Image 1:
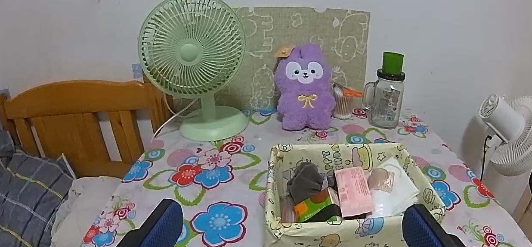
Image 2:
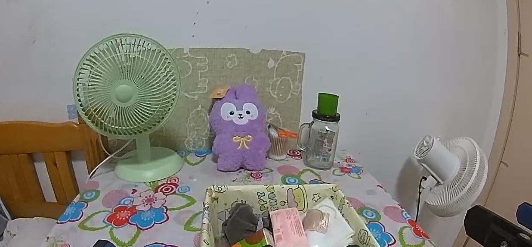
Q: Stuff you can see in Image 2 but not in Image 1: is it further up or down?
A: up
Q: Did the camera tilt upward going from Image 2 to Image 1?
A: no
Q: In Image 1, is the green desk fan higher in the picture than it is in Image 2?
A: yes
